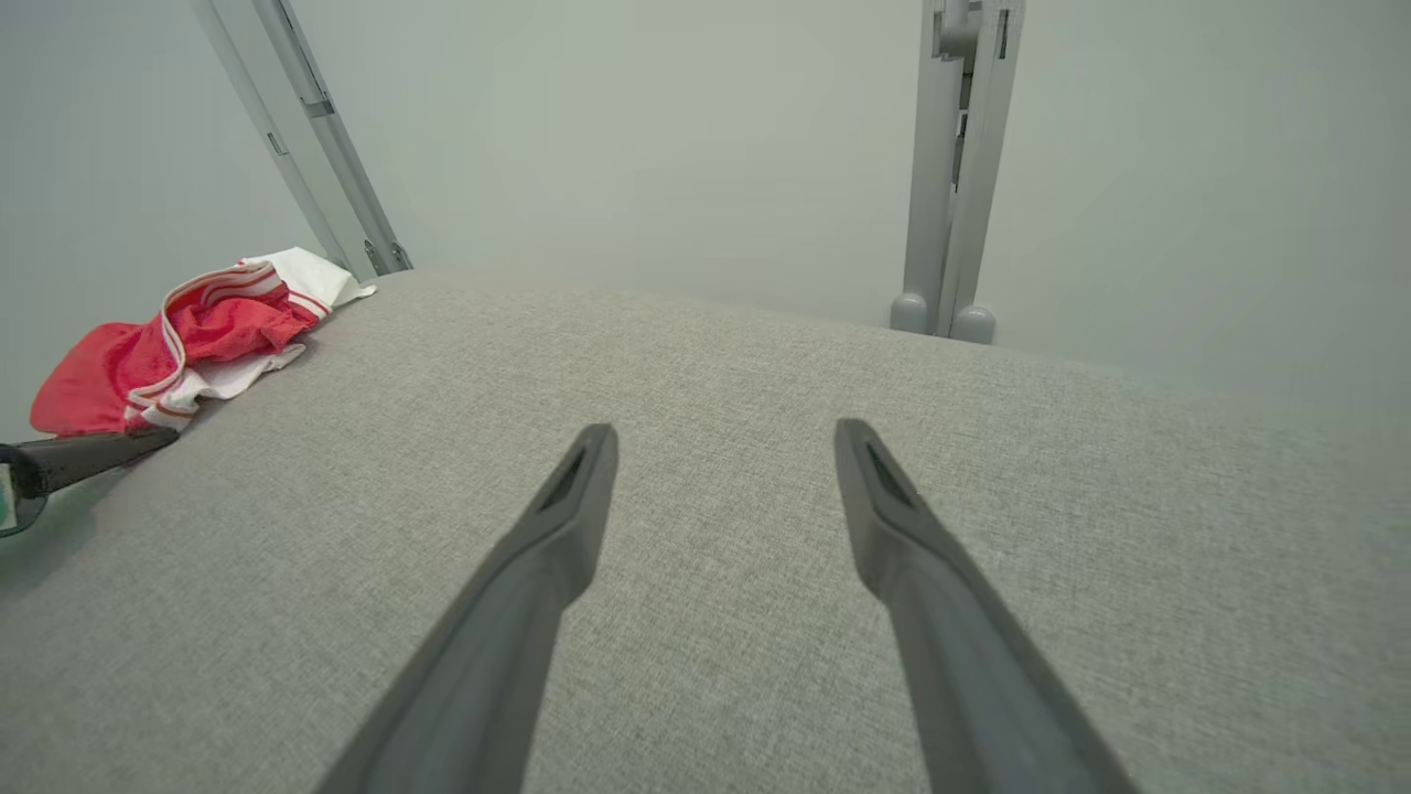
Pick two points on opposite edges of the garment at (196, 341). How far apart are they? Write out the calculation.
Physical span ≈ 8.1 cm
Edge pixels: (171, 292), (225, 398)
Span in the image = √((225 - 171)² + (398 - 292)²) = 119 px
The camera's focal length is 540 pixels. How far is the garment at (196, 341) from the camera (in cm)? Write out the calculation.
Depth = focal length × physical span / span in the image = 540 × 8.1 / 119 = 36.8 cm
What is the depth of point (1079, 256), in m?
0.483
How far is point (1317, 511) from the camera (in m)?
0.179
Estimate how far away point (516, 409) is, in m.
0.284
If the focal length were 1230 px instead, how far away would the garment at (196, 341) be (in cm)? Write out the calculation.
Depth = focal length × physical span / span in the image = 1230 × 8.1 / 119 = 83.7 cm
